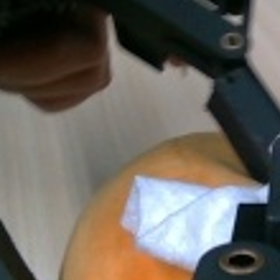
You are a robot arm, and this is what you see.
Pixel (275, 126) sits 13.6cm from the camera.
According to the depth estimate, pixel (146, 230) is 11.6cm from the camera.
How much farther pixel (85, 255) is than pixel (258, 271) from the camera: 7.0cm.
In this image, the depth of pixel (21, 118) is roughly 35.0cm.
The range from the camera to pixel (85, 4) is 16.1cm.
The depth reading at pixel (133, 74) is 35.4cm.
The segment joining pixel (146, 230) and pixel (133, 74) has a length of 24.5cm.
